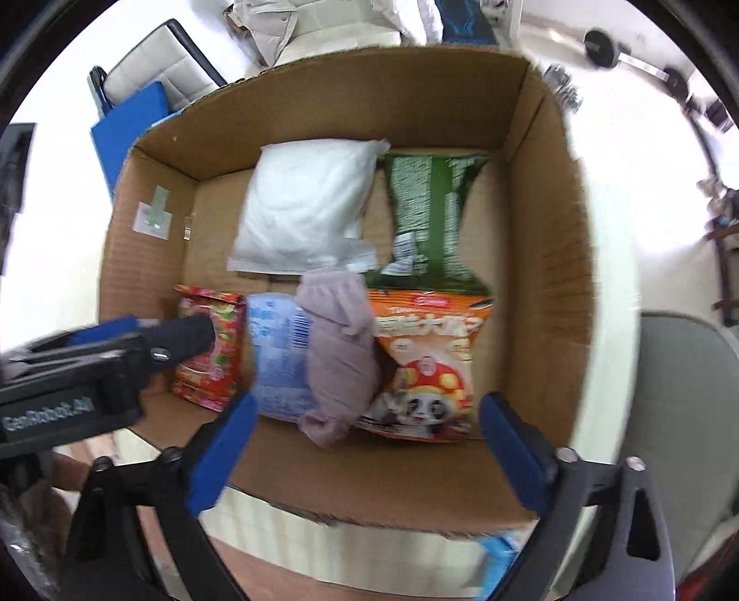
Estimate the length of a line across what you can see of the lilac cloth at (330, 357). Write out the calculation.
True span ≈ 4.7 cm
Opposite edges: (306, 358), (374, 356)
Span in the image = √((374 − 306)² + (358 − 356)²) = 68 px
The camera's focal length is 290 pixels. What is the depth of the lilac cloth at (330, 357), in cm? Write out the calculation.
Distance = focal length × true span / span in the image = 290 × 4.7 / 68 = 20.0 cm
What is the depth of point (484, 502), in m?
0.118
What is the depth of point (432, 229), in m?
0.170
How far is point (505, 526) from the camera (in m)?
0.096
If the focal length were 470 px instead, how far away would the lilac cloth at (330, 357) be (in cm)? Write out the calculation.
Distance = focal length × true span / span in the image = 470 × 4.7 / 68 = 32.5 cm
